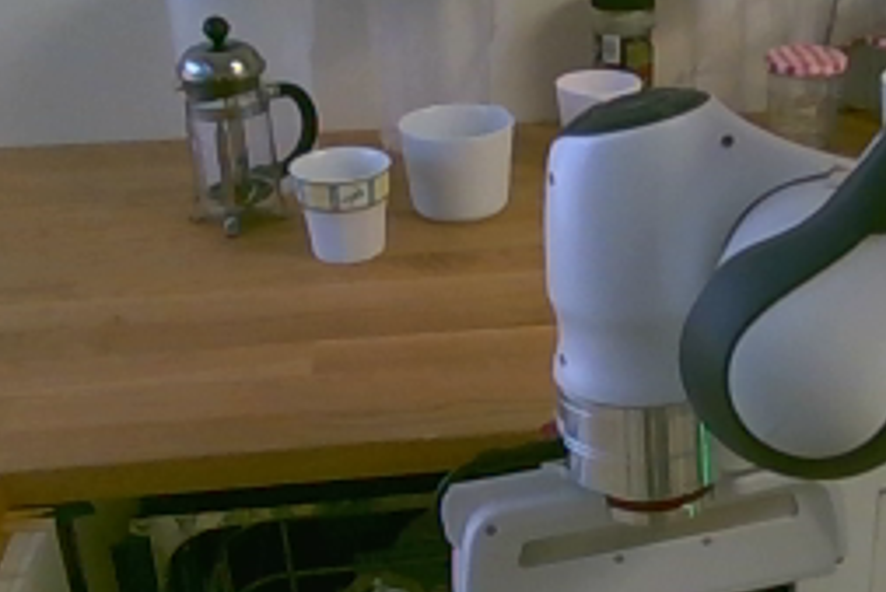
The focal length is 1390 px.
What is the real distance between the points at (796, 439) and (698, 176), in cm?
13.5
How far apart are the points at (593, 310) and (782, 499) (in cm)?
15.2
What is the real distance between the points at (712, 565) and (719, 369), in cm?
19.9
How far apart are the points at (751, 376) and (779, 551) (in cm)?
20.9
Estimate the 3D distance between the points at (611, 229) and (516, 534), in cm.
15.8
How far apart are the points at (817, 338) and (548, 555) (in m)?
0.22
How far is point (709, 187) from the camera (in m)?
0.60
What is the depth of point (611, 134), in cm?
58.7
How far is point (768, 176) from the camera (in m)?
0.60
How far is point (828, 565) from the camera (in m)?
0.70
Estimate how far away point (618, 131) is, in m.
0.59
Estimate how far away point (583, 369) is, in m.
0.63
